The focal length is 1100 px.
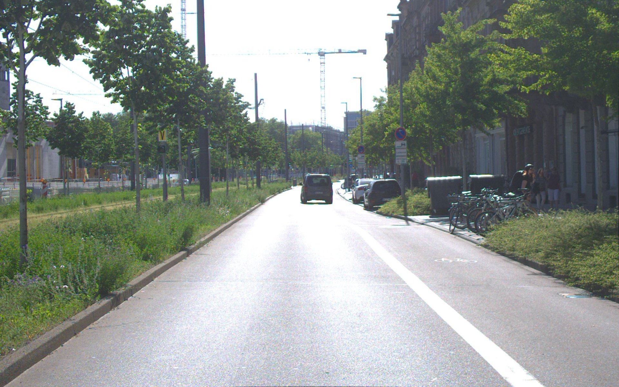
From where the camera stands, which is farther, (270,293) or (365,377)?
(270,293)

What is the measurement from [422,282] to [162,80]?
28.6 ft

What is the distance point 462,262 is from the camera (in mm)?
20748

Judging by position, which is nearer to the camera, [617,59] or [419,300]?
[419,300]

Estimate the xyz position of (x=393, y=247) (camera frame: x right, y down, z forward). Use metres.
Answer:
(1.92, 1.28, 24.60)

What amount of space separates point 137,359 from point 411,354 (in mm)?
2426

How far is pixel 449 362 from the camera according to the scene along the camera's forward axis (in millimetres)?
9369

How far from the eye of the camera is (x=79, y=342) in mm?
10241

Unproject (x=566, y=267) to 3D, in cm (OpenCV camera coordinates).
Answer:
(404, 120, 1723)

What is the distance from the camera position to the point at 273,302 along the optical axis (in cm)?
1392

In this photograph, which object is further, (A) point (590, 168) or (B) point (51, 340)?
(A) point (590, 168)

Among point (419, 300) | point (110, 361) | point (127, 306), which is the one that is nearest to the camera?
point (110, 361)

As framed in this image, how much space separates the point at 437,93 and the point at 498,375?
35.9 meters

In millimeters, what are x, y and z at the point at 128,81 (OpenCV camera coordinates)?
(-3905, -2342, 24117)

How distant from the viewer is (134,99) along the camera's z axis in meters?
24.4

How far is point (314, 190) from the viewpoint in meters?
66.4

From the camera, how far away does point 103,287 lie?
1358cm

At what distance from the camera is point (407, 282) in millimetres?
16707

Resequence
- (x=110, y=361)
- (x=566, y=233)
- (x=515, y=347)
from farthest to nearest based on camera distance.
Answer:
(x=566, y=233) > (x=515, y=347) > (x=110, y=361)

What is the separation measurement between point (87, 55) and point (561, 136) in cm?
3749

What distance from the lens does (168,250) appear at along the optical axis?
61.3 ft

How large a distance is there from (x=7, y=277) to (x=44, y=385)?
3579mm

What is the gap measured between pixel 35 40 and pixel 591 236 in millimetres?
10081
